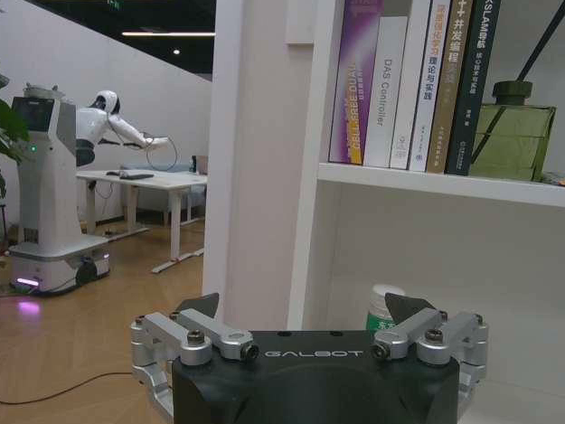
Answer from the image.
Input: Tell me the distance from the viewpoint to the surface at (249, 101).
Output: ~66.1 cm
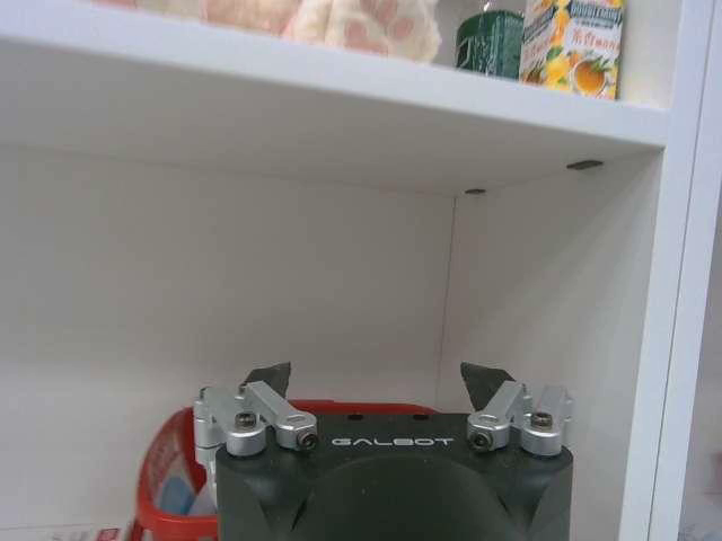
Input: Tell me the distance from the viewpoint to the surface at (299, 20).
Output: ~20.8 cm
